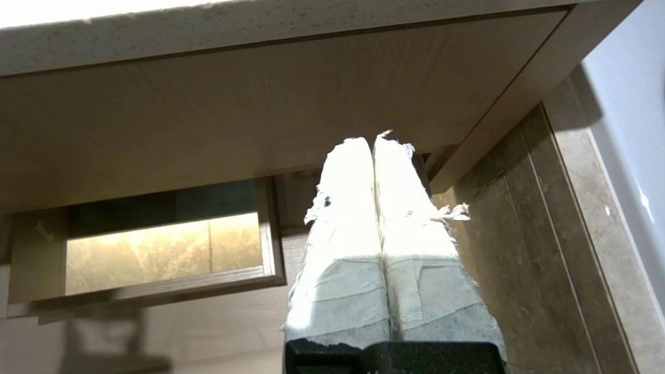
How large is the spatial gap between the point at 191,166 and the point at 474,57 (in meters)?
0.334

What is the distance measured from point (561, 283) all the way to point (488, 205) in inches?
7.54

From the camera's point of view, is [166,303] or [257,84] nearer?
[257,84]

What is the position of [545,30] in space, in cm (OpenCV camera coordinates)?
(16.7, -12.2, 30.5)

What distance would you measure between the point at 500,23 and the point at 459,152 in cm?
32.3

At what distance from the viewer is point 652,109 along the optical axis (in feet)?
1.509

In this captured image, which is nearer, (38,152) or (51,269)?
(38,152)

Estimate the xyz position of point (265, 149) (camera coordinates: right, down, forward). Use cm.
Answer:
(-7.7, -4.3, 46.0)

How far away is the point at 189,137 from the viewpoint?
0.396 m

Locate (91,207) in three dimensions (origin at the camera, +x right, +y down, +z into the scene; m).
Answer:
(-0.472, 0.039, 0.784)

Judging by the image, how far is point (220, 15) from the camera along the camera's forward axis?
21.4cm

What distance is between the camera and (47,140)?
13.95 inches

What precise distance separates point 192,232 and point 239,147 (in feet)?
1.999

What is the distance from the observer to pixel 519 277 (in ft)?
2.018

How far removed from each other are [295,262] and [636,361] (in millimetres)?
509

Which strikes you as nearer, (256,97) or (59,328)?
(256,97)

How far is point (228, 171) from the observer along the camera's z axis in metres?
0.521

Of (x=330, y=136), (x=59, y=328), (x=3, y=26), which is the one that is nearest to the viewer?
(x=3, y=26)

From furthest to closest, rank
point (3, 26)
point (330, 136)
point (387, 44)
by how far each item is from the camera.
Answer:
point (330, 136) > point (387, 44) > point (3, 26)

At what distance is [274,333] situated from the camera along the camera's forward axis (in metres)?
0.707

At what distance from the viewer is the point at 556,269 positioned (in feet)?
1.681

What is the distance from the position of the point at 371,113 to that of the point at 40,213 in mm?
632

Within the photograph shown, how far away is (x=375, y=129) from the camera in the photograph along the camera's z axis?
0.446 m
